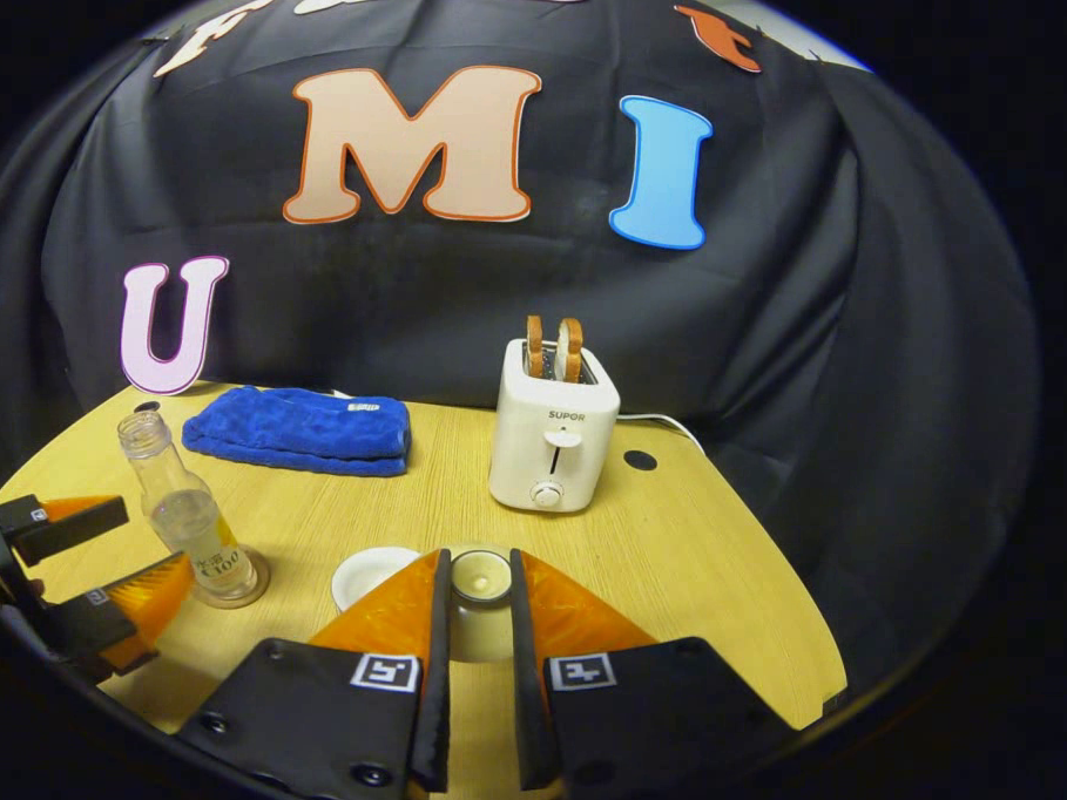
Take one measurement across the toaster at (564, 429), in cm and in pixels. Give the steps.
Real size ≈ 12.3 cm
Edge pixels: (496, 420), (609, 435)
Apparent size = √((609 − 496)² + (435 − 420)²) = 114 px
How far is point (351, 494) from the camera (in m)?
0.434
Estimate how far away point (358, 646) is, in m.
0.075
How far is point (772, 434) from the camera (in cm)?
62.3
